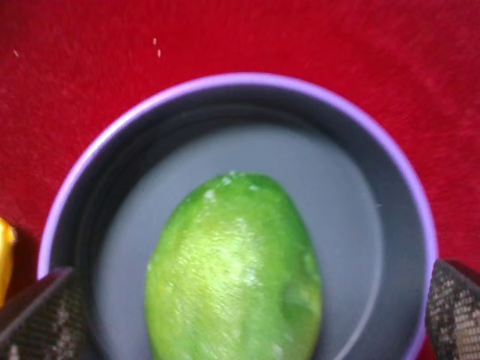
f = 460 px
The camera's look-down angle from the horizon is 79°.
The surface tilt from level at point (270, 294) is 19°.
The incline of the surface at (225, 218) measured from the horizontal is 39°.
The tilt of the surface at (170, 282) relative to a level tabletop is 45°.
